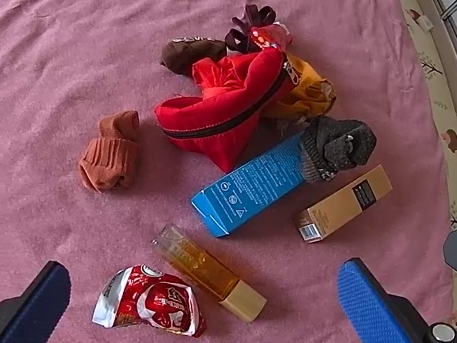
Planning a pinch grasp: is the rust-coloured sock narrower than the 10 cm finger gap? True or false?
true
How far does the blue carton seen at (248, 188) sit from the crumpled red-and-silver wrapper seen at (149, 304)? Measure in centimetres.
13.9
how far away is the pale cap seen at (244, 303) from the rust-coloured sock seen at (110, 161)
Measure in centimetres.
18.2
